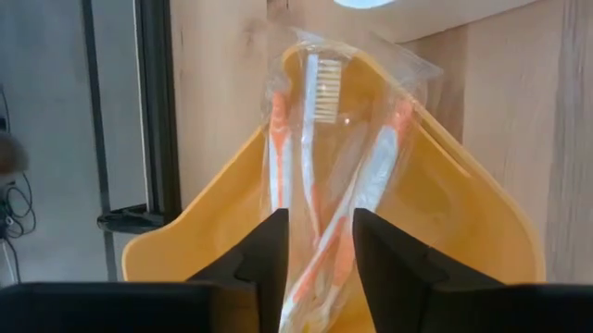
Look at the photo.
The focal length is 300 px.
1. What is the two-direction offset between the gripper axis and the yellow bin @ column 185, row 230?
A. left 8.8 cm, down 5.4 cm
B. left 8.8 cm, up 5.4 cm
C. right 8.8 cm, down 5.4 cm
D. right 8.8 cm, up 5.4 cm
A
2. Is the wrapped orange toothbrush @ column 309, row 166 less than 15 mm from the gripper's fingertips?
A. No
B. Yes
A
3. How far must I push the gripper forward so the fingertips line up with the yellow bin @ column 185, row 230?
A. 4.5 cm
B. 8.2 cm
B
